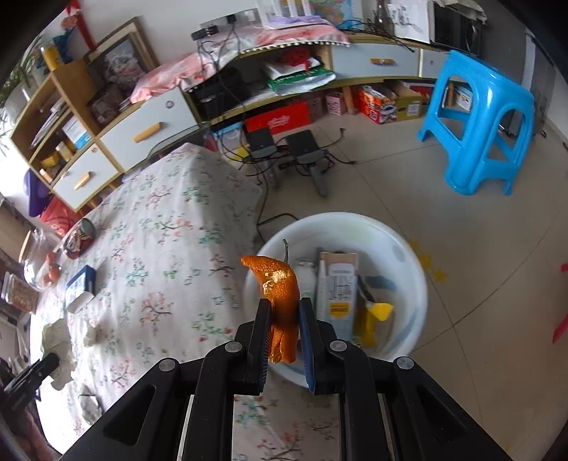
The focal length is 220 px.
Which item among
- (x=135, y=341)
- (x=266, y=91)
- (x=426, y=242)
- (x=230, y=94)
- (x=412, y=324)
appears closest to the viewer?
(x=412, y=324)

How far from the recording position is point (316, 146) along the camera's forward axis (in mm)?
611

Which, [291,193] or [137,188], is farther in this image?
[291,193]

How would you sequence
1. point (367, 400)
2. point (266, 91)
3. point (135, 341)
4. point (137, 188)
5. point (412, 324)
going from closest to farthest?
point (367, 400)
point (412, 324)
point (135, 341)
point (137, 188)
point (266, 91)

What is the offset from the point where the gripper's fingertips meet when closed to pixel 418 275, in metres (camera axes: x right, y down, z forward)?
(0.130, -0.011, 0.058)

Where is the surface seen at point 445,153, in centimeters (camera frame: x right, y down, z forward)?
(66.1, -39.7, 65.9)

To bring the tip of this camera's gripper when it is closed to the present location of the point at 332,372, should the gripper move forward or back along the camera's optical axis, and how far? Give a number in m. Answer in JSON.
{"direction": "back", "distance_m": 0.062}

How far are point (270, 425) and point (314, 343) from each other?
131 mm

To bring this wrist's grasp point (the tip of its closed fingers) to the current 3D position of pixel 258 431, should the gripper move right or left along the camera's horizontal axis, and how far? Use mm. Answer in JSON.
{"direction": "left", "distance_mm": 24}

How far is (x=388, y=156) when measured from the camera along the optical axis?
693 millimetres

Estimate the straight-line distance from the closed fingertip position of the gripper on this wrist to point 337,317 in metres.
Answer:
0.162

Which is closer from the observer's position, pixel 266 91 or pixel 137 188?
pixel 137 188

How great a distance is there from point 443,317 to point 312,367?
528 mm

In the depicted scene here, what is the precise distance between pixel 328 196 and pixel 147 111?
2.295 feet

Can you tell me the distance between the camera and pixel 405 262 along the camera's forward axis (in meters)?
0.206

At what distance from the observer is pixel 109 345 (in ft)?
0.680

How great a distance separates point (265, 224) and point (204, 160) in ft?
1.012

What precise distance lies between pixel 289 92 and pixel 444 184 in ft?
2.106

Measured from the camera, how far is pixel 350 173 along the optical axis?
0.683m

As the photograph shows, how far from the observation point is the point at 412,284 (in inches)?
7.63

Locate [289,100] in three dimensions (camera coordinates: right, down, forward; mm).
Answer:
(20, -643, 783)

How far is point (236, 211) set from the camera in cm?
44.3

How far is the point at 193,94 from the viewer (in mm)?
571

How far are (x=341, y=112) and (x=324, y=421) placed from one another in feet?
3.627

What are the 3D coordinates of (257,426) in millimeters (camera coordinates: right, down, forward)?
(-24, 152, 142)

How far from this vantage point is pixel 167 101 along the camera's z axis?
1.756 feet

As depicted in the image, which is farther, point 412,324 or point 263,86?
point 263,86
